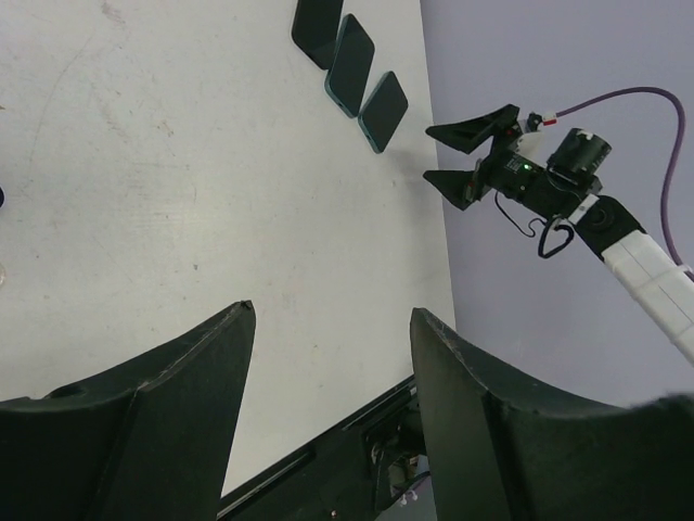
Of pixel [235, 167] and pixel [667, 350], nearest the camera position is pixel [235, 167].
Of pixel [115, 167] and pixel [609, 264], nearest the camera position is pixel [115, 167].
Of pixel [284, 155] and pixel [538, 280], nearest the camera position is pixel [284, 155].
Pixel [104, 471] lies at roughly 6.2 centimeters from the camera.
